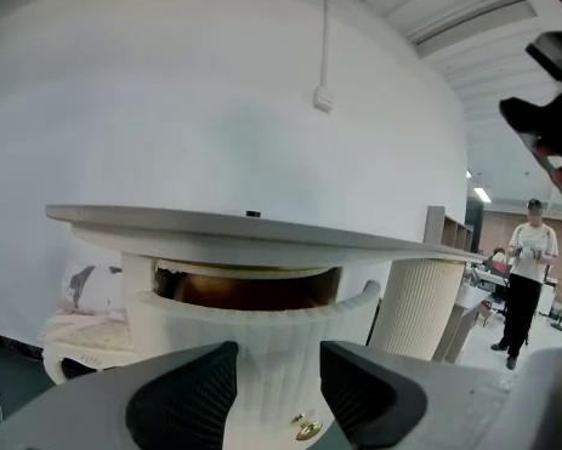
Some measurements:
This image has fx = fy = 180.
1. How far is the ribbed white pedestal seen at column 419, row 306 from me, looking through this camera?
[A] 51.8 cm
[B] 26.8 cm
A
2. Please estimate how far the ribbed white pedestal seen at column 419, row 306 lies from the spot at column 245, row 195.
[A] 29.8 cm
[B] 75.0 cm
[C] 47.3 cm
B
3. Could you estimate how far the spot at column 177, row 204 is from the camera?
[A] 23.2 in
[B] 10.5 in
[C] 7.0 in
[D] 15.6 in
A
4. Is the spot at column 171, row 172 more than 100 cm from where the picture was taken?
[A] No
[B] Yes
A
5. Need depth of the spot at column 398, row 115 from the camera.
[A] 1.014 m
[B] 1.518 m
A
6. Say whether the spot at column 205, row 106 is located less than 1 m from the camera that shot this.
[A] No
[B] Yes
B
